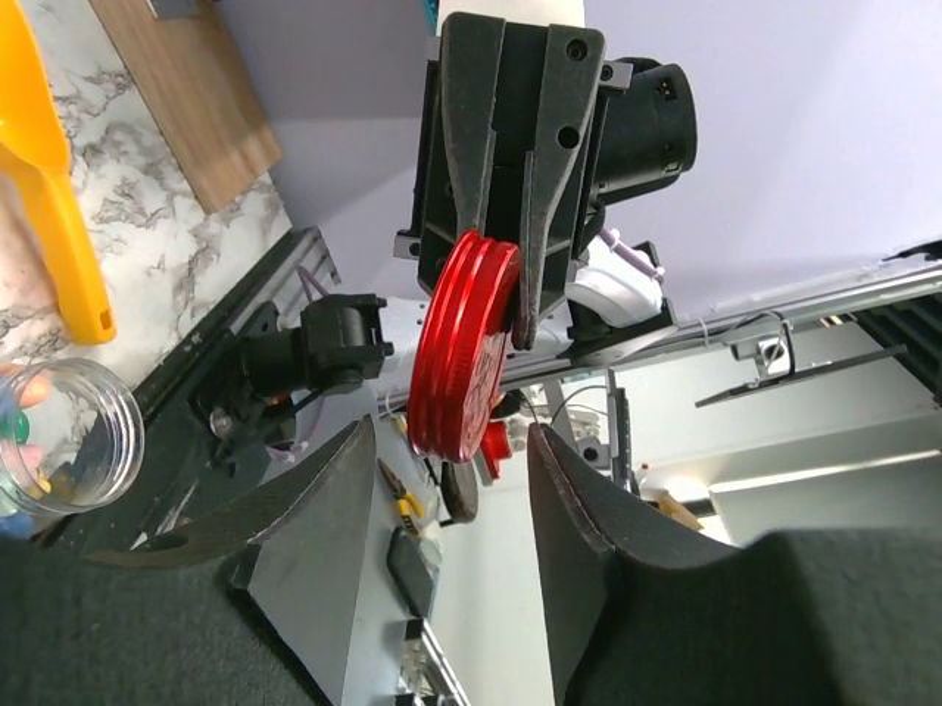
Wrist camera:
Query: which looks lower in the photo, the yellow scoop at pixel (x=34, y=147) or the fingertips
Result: The fingertips.
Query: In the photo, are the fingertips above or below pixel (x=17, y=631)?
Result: Above.
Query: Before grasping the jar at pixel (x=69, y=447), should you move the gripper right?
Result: No.
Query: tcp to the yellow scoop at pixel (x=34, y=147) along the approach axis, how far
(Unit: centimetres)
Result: 23.5
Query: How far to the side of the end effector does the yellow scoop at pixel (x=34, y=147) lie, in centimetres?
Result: left by 25.6
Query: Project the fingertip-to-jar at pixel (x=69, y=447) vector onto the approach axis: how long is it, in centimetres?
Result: 4.6
